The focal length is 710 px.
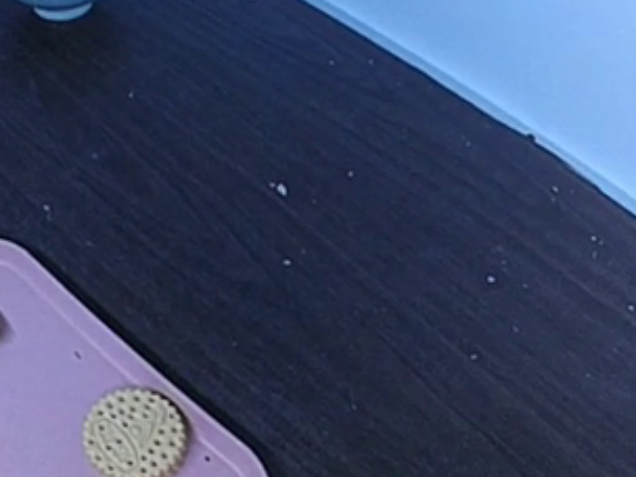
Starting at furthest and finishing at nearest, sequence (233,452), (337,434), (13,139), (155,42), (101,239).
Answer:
(155,42) → (13,139) → (101,239) → (337,434) → (233,452)

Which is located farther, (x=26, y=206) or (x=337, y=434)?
(x=26, y=206)

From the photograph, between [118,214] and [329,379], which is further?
[118,214]

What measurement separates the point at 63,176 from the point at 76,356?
0.412ft

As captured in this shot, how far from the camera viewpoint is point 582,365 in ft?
1.281

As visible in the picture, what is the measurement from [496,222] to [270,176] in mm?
148

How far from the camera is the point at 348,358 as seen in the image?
1.210ft

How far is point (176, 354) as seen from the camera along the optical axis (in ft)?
1.157

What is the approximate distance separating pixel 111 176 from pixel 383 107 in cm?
20.0

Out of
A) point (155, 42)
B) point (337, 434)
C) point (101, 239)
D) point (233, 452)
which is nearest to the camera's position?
point (233, 452)

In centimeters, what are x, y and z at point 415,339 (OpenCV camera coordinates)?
(5.3, 5.6, 38.4)

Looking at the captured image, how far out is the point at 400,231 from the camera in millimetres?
431

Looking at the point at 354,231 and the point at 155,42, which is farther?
the point at 155,42

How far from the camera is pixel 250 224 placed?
413mm

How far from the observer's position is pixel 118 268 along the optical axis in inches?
14.87

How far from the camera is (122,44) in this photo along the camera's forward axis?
498 millimetres

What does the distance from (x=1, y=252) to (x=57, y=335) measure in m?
0.060

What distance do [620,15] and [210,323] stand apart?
1.105 feet

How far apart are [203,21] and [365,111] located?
0.493ft

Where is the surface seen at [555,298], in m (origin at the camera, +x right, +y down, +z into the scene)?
(0.145, 0.037, 0.419)

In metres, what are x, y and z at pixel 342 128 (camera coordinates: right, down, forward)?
(0.016, -0.075, 0.480)

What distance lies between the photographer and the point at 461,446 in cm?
34.7

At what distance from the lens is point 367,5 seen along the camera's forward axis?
575 mm
